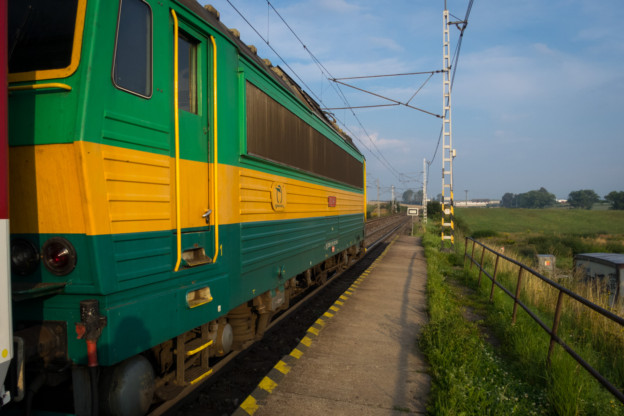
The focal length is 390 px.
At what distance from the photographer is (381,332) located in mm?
6066

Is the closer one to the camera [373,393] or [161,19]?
[161,19]

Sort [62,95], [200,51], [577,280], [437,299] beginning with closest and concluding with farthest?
[62,95], [200,51], [437,299], [577,280]

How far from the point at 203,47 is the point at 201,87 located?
0.38 meters

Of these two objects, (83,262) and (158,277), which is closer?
(83,262)

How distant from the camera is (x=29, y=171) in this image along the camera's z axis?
7.97 ft

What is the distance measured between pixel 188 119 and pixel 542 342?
5.17 m

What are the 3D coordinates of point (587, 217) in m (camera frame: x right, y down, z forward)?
(47.95, 1.67, 67.00)

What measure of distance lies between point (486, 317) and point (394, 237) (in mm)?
18651

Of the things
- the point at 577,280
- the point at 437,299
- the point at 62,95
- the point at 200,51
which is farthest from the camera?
the point at 577,280

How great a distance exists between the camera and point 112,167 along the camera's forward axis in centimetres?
247

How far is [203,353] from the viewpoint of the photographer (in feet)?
11.9

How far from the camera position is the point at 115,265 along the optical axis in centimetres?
251

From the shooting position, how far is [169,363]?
333cm

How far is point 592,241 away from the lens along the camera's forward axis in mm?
30625

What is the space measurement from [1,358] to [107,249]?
753 millimetres

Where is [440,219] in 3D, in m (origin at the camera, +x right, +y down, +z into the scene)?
(14.65, 1.32, 43.97)

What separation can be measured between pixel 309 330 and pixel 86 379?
3746mm

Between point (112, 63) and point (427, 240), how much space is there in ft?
64.9

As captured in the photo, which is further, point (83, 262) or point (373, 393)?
point (373, 393)

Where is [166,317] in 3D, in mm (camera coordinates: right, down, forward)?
(-1124, 848, 2975)

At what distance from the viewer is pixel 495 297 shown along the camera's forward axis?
7.71m

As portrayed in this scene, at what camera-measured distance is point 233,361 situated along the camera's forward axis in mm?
4797
